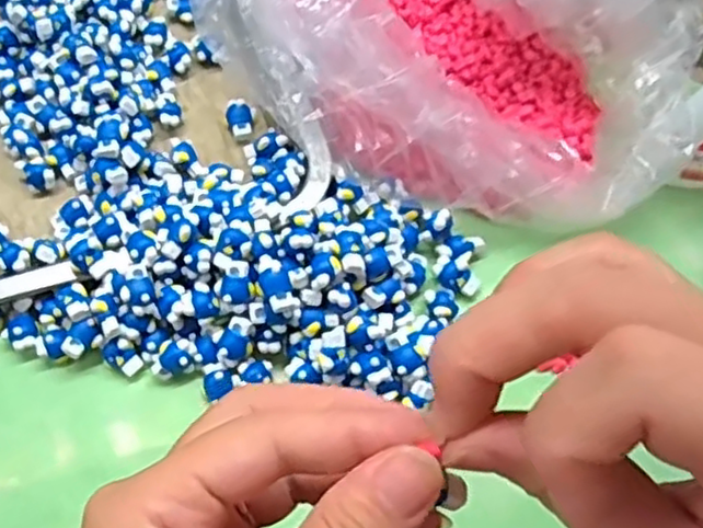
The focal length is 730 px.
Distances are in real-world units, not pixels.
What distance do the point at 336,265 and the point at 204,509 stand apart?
171 mm

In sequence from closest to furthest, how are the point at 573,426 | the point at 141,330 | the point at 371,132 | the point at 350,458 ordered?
the point at 573,426 < the point at 350,458 < the point at 141,330 < the point at 371,132

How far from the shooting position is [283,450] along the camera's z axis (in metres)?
0.17

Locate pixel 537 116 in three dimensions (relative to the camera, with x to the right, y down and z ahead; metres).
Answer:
(0.088, -0.071, 0.391)

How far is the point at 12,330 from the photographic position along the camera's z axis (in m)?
0.31

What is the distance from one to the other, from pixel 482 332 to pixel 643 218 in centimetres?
26.9

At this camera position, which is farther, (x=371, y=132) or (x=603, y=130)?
(x=603, y=130)

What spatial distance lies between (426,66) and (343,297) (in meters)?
0.11

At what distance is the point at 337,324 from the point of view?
0.33 m

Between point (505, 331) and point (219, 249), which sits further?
point (219, 249)

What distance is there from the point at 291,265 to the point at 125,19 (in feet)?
0.57

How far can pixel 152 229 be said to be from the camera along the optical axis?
322 millimetres

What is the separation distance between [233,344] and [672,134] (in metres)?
0.22

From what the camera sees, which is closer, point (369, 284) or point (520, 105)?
point (369, 284)

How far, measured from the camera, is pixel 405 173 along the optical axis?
371 millimetres

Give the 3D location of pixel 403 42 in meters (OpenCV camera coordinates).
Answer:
(0.021, -0.099, 0.349)

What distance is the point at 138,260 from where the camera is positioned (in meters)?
0.31

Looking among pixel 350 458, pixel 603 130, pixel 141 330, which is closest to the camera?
pixel 350 458

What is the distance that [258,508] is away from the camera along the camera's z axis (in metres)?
0.20

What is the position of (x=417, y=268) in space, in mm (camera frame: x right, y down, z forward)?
(29, 3, 354)

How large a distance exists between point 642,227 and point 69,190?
0.29 metres

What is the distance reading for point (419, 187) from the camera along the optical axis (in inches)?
14.58

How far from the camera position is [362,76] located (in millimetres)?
340
